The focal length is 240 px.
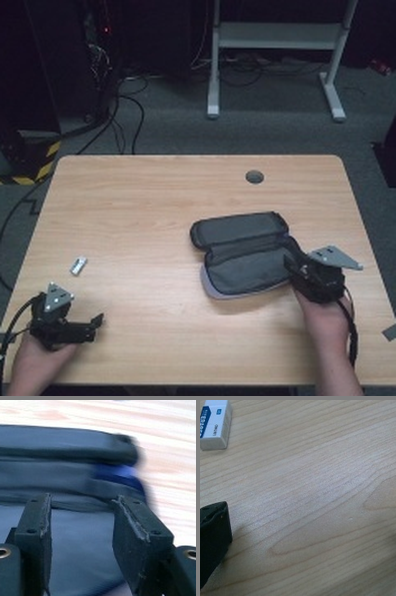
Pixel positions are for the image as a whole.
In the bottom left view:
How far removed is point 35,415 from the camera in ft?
1.00

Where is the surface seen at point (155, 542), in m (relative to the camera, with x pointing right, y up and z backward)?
(0.017, -0.014, -0.076)

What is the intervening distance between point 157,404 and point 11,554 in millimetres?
315

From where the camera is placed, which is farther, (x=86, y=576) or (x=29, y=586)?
(x=86, y=576)

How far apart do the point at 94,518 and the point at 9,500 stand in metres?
0.07

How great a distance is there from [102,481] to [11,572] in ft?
0.48

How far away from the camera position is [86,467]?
19.5 centimetres

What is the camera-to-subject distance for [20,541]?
0.07 metres

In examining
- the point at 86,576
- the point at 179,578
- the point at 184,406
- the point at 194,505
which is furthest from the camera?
the point at 184,406

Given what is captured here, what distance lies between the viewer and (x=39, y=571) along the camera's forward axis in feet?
0.24

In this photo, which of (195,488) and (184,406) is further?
(184,406)

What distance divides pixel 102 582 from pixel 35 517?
96 millimetres

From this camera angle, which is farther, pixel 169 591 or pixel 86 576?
pixel 86 576

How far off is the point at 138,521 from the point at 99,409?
26.3 centimetres

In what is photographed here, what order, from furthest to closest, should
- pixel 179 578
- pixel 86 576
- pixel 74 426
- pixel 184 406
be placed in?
pixel 184 406
pixel 74 426
pixel 86 576
pixel 179 578

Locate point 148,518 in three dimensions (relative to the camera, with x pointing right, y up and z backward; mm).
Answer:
(17, -7, -88)

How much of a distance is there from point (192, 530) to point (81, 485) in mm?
92

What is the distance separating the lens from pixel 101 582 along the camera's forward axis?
161 mm

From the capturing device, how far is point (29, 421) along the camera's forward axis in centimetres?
29.3

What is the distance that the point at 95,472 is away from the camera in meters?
0.20

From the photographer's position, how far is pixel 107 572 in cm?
16.6

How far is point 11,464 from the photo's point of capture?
191mm

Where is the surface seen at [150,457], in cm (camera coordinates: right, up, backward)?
(5.2, 4.0, -25.7)
